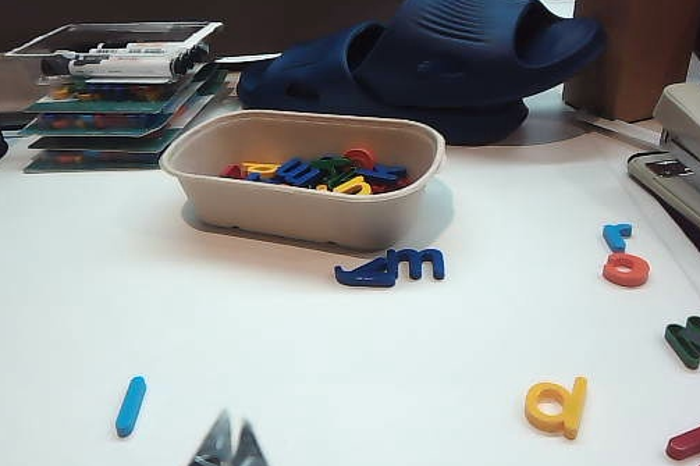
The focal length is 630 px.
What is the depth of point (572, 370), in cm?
29.9
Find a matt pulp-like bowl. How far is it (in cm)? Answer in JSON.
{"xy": [305, 196], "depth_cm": 37.6}
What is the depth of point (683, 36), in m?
0.49
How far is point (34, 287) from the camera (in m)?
0.40
